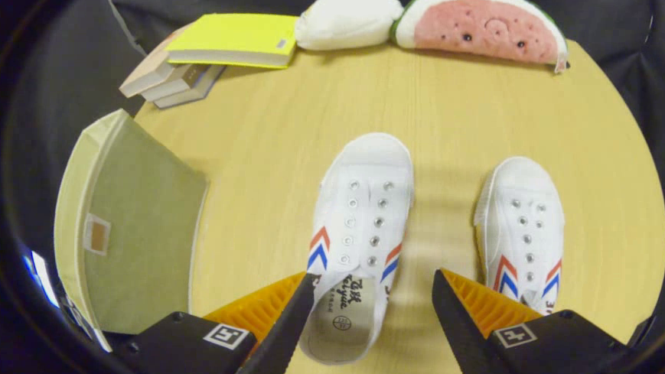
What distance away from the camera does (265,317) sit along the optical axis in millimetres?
97

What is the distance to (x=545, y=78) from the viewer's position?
23.4cm

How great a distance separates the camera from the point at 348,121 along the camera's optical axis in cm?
27.9

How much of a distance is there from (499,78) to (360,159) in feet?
0.840

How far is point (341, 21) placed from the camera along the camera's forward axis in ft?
0.939

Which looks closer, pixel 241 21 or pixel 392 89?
pixel 392 89

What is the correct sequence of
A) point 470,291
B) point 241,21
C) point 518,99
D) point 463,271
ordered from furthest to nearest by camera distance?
point 241,21
point 518,99
point 463,271
point 470,291

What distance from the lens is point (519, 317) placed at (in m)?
0.070

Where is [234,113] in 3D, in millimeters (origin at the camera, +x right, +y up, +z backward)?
(-158, 127, -349)

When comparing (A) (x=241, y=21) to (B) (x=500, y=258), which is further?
(A) (x=241, y=21)

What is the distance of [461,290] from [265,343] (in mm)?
103

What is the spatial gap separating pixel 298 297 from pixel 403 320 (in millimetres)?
114

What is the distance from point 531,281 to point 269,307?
175 millimetres

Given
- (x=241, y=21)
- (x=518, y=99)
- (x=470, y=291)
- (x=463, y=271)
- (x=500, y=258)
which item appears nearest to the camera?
(x=470, y=291)

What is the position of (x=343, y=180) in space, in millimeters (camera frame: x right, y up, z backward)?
(9, 6, -203)

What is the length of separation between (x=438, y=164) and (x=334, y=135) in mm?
122

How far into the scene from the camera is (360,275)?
16.1 centimetres

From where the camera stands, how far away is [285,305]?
111mm

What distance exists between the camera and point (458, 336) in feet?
0.272

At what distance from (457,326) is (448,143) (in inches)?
8.11

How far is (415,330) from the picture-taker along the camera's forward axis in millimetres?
169

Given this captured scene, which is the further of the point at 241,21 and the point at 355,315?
the point at 241,21

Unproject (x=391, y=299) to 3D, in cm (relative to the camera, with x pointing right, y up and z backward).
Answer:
(4.7, -11.3, -19.0)
